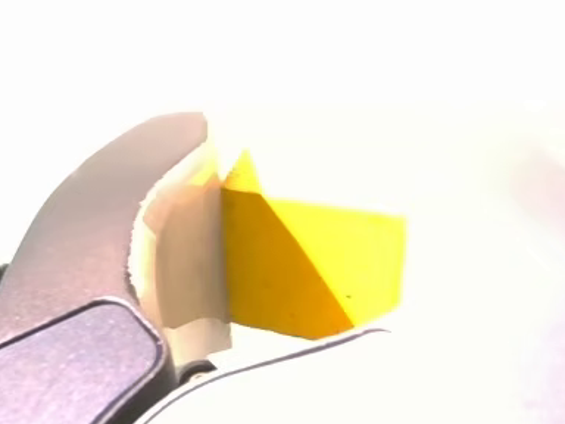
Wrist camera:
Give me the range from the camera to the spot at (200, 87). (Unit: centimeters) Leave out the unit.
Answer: 18.7
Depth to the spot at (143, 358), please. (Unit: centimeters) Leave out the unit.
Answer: 6.6
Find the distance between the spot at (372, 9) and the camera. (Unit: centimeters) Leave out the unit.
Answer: 16.2
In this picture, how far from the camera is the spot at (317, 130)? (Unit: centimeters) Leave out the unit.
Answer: 18.5
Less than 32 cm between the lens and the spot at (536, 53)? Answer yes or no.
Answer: yes
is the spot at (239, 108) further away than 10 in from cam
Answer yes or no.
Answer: no
